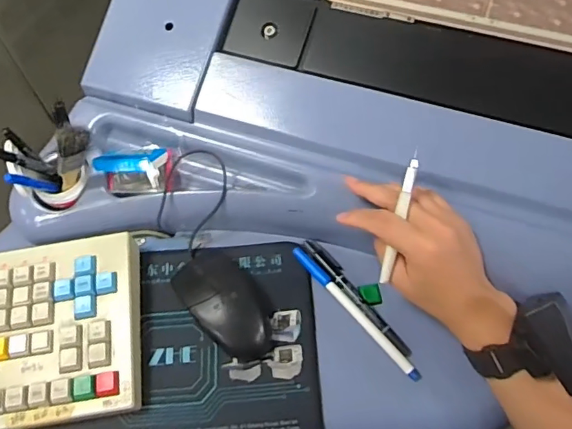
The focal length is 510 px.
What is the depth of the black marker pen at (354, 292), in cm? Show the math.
Edge pixels: (305, 240), (411, 354)
True span parallel to the image plane ~ 14.6 cm
Span in the image = sqrt((411 - 305)**2 + (354 - 240)**2) = 156 px
Distance from the camera = focal length * true span / span in the image = 510 * 14.6 / 156 = 47.7 cm
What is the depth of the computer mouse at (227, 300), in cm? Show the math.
Edge pixels: (191, 258), (266, 353)
True span parallel to the image plane ~ 11.2 cm
Span in the image = sqrt((266 - 191)**2 + (353 - 258)**2) = 121 px
Distance from the camera = focal length * true span / span in the image = 510 * 11.2 / 121 = 47.2 cm
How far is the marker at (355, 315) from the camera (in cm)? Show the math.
Edge pixels: (294, 248), (419, 379)
True span parallel to the image plane ~ 16.6 cm
Span in the image = sqrt((419 - 294)**2 + (379 - 248)**2) = 181 px
Distance from the camera = focal length * true span / span in the image = 510 * 16.6 / 181 = 46.8 cm
